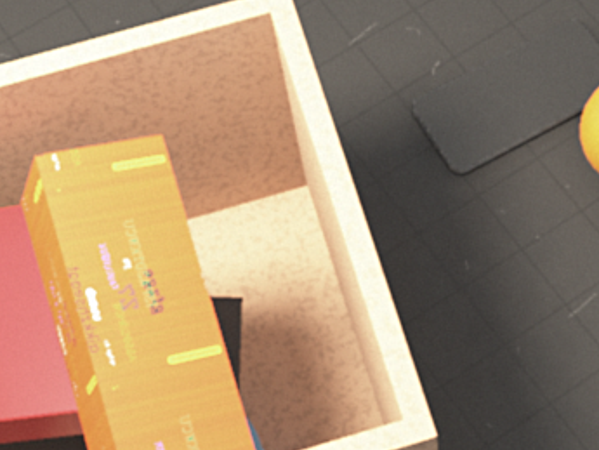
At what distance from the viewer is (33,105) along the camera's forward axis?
3.273 ft

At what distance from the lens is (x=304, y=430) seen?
1.085m

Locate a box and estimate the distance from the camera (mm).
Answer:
(134, 320), 874 mm

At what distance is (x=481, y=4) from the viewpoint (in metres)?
1.229

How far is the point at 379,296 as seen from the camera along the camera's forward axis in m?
0.885

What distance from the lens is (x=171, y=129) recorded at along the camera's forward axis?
3.477ft

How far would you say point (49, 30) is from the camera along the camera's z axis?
125.7cm
